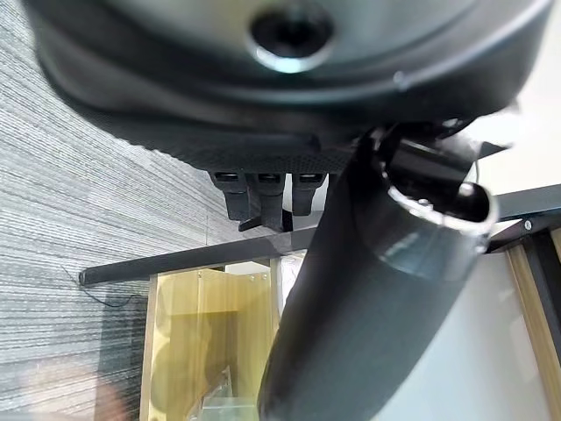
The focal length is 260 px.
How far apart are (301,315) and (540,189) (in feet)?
0.857

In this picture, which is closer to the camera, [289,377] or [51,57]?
[51,57]

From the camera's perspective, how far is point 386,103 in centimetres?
4.9

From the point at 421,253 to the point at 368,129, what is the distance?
0.091 feet

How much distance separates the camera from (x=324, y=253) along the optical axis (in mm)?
63

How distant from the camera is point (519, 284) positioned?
37.4cm

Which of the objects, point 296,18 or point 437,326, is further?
point 437,326

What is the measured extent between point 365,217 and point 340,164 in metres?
0.026

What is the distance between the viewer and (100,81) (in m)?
0.046

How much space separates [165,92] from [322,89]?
2.8cm

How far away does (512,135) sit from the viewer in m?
0.055

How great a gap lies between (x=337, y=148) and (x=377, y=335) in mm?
44

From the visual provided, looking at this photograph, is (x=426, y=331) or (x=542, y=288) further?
(x=542, y=288)

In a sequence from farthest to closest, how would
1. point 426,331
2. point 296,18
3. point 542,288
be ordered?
point 542,288 > point 426,331 > point 296,18

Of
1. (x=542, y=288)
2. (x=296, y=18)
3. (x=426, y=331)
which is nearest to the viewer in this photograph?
(x=296, y=18)

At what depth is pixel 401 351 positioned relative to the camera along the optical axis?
0.063m

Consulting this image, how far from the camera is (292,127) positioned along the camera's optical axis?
0.175ft

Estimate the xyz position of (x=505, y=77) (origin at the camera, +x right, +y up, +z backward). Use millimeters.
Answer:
(36, 25, -45)

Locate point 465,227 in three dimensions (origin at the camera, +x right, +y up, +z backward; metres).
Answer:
(0.032, -0.001, -0.050)

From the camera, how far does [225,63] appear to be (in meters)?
0.044

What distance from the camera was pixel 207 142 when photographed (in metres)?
0.060

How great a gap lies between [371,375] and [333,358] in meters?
0.011

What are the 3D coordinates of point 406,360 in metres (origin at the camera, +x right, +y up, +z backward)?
(0.028, -0.034, -0.065)
